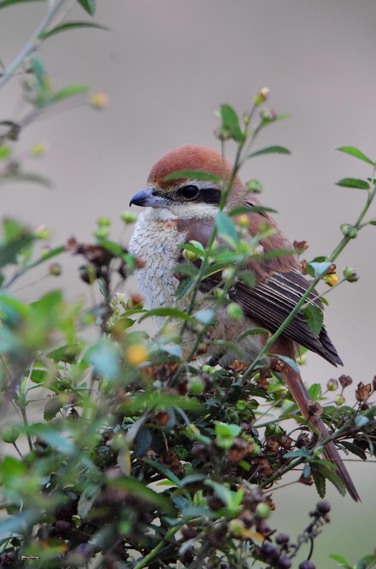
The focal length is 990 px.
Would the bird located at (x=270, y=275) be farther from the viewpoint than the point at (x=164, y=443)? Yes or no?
yes
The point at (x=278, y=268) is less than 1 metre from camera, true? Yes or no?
yes
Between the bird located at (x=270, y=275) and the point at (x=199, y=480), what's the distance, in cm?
About 17.8 centimetres.
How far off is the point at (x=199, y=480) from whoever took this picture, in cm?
Approximately 24.0 centimetres.
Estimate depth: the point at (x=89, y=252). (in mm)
Estimated at 231 millimetres.
